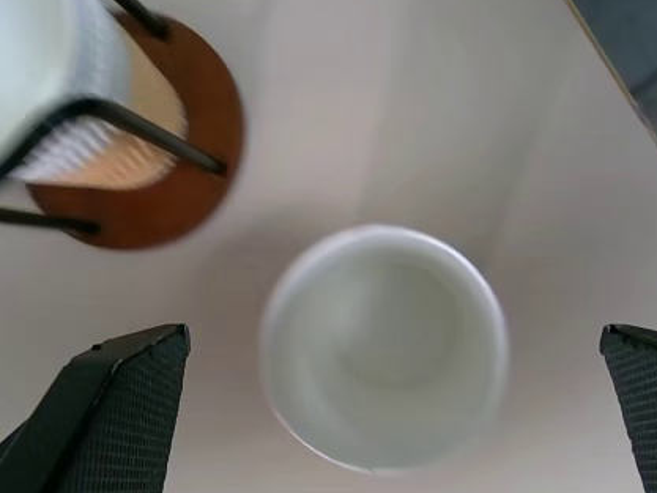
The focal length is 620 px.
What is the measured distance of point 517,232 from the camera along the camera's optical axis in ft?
0.863

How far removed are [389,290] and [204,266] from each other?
0.088 metres

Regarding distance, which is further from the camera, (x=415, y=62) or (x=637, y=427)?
(x=415, y=62)

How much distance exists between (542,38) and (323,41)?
0.092 metres

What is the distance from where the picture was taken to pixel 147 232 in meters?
0.276

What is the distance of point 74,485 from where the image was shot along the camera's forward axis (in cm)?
6.1

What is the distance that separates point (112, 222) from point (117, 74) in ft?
0.338

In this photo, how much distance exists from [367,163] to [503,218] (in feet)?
0.204

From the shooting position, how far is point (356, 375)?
9.49 inches

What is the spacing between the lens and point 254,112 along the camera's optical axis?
0.279 metres

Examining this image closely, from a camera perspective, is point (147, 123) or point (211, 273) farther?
point (211, 273)

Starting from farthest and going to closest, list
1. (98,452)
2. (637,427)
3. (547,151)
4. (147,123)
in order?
1. (547,151)
2. (147,123)
3. (637,427)
4. (98,452)

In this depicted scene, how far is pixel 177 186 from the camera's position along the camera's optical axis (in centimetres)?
27.5

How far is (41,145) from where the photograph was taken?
0.160 metres

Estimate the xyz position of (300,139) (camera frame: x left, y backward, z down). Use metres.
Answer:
(0.012, -0.276, -0.046)

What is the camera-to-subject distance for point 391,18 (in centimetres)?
27.1

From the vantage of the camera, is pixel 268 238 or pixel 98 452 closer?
pixel 98 452

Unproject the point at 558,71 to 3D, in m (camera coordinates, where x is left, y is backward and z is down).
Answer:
(-0.096, -0.264, -0.073)

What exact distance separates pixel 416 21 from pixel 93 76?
147mm

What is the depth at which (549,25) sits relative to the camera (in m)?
0.265

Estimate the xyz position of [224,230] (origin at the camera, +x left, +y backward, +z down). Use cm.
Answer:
(4.7, -28.0, -0.7)

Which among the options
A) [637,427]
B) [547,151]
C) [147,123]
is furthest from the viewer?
[547,151]

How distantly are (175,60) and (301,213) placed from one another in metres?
0.084
